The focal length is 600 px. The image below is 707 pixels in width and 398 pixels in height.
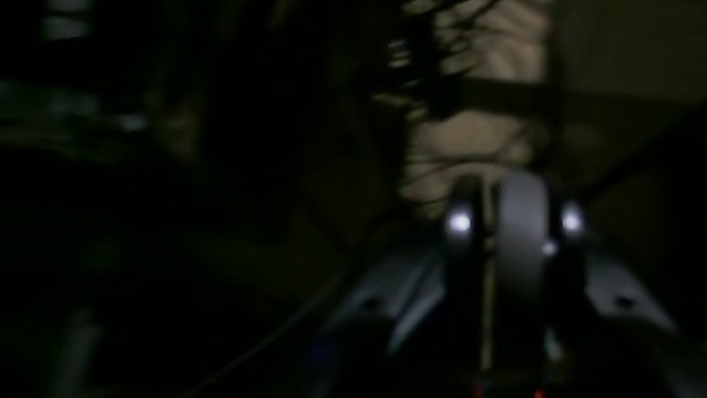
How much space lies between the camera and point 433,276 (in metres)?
0.094

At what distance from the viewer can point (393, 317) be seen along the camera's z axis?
8.5 cm

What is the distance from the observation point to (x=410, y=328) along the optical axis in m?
0.086

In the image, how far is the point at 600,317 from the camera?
0.080 meters

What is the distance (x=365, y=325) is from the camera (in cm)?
8.4
